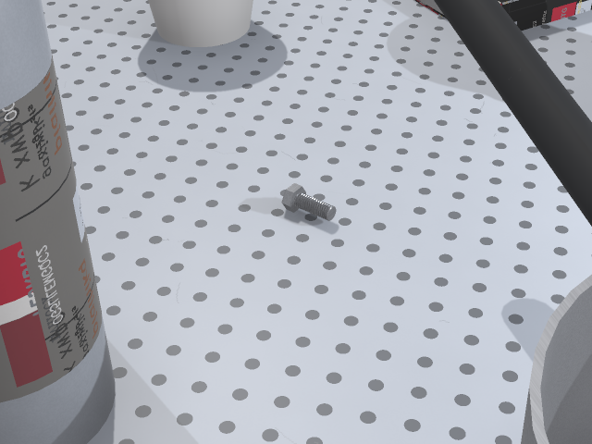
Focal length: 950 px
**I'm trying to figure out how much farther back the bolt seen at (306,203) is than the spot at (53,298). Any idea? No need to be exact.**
approximately 155mm

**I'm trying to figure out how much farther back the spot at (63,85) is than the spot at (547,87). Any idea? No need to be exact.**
approximately 235mm

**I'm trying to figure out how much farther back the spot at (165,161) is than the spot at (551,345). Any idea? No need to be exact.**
approximately 246mm

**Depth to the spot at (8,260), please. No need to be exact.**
approximately 300mm

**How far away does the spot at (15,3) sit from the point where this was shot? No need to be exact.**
approximately 266mm

